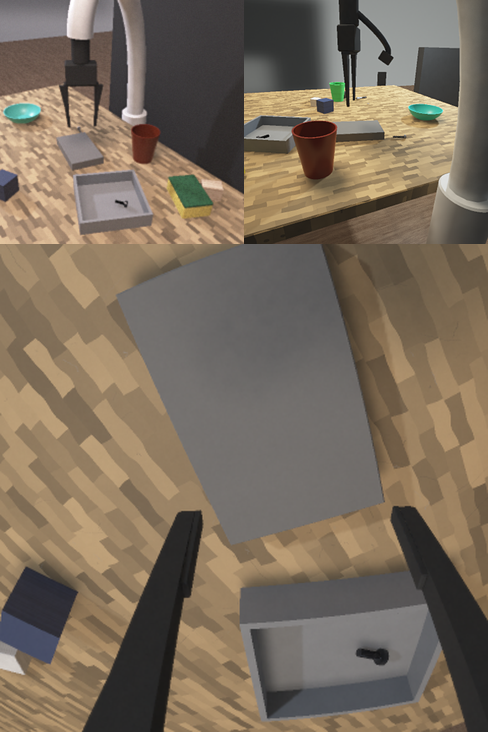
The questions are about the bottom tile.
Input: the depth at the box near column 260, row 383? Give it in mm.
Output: 177 mm.
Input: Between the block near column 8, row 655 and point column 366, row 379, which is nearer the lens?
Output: Point column 366, row 379.
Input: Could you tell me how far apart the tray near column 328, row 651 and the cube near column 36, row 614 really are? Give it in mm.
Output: 237 mm.
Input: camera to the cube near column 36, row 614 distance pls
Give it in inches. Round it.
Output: 10 in.
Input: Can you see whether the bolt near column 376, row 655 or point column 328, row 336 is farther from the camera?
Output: The bolt near column 376, row 655.
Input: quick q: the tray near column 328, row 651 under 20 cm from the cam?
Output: No.
